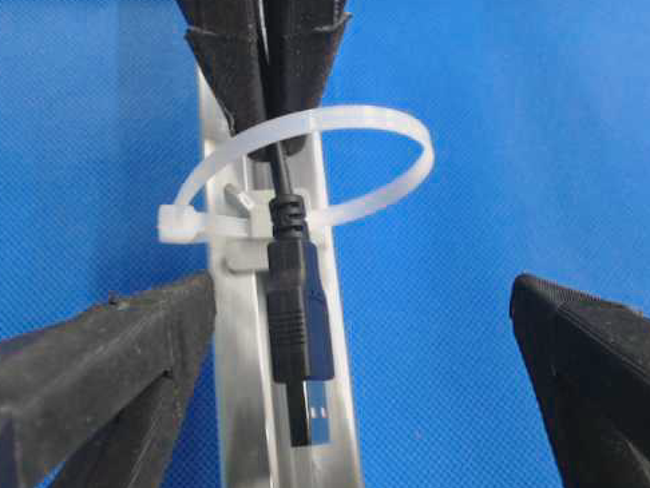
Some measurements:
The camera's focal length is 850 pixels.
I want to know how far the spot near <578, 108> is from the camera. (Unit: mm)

250 millimeters

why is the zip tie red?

it isn't red, it's white

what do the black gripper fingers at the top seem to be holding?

a black cable

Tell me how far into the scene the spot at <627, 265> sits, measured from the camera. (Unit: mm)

229 millimeters

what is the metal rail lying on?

a blue textured surface

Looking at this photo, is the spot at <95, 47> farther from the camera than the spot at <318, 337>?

yes

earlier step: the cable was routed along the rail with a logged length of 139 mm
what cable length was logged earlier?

139 mm

